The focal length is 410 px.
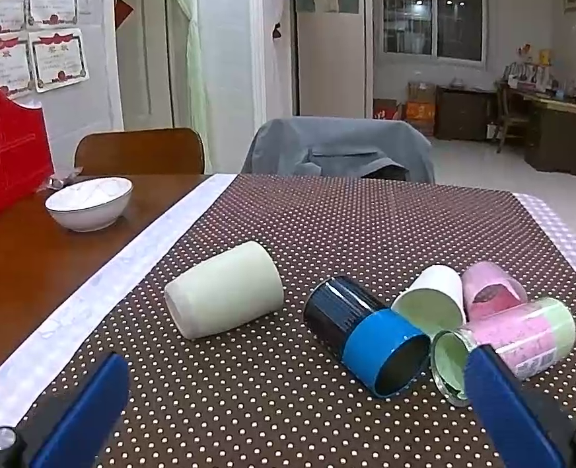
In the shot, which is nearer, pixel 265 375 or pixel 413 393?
pixel 413 393

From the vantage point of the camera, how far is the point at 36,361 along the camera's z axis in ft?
1.149

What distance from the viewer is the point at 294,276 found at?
0.505 metres

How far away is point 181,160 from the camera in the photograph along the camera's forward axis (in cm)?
105.8

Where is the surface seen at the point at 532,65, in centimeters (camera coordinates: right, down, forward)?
(297.1, -207.4, 401.0)

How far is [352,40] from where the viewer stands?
3.490 metres

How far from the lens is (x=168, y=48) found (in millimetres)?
2202

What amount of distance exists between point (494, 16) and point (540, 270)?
4.935 m

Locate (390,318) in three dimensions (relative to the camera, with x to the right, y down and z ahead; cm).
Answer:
(8.3, 6.8, 31.9)

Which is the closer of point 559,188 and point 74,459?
point 74,459

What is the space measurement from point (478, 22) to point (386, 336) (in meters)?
5.165

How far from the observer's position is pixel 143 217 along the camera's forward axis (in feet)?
2.276

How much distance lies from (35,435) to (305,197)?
2.278 ft

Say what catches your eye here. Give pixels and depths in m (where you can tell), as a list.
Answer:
- bare wood table (15, 270): 0.526 m
- pale green cup (223, 290): 0.379 m
- white bowl (89, 204)

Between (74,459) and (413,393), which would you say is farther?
(413,393)

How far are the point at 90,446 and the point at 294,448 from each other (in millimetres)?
228

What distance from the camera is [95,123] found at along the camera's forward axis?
1420 millimetres

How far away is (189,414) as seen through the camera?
1.004 feet
